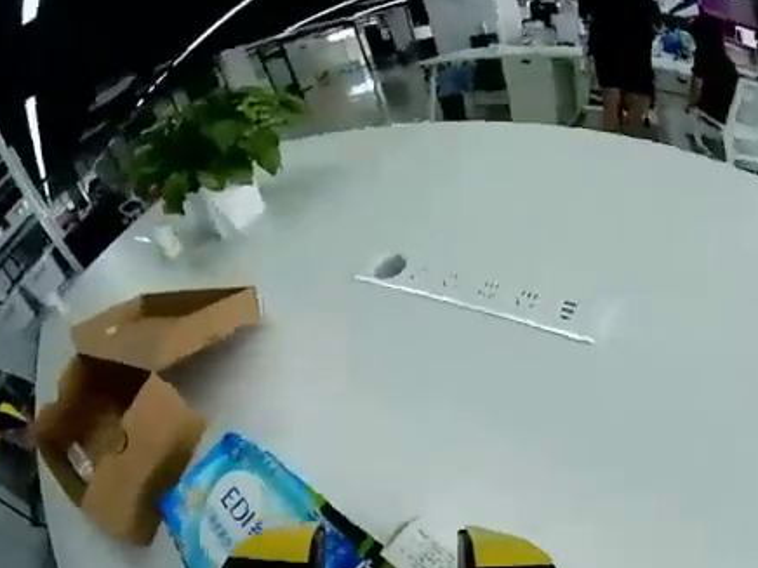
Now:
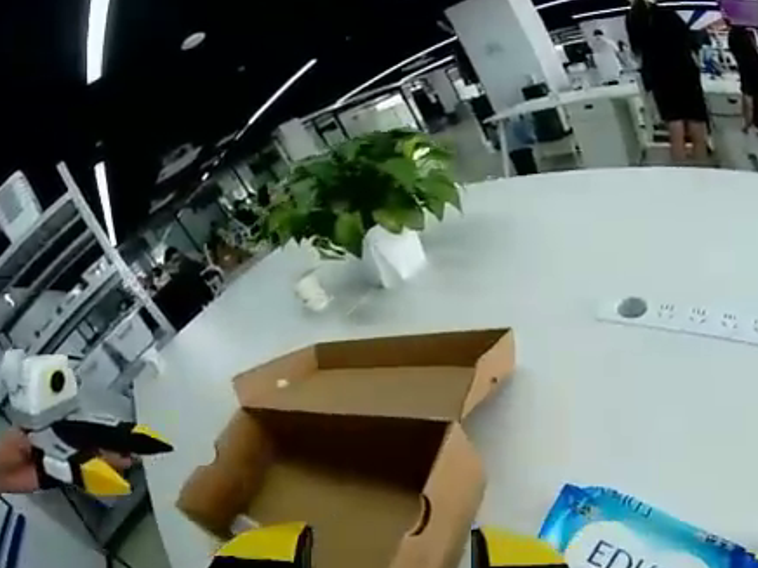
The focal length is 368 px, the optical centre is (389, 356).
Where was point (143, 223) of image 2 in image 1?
[74, 152]
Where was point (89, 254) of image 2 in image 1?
[10, 196]
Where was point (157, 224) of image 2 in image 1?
[88, 153]
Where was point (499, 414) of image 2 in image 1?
[237, 362]
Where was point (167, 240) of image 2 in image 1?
[96, 169]
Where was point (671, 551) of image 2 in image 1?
[278, 508]
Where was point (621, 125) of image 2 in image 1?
[558, 85]
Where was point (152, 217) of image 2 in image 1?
[83, 146]
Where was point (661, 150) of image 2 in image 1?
[596, 113]
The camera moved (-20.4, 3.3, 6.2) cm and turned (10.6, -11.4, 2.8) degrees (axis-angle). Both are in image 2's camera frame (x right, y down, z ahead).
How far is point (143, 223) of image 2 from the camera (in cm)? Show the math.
Match in image 1: (74, 152)
Lens distortion: too large to triangulate
Estimated depth ≈ 437.1 cm
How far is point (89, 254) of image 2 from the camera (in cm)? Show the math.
Match in image 1: (10, 196)
Lens distortion: too large to triangulate
Estimated depth ≈ 251.3 cm
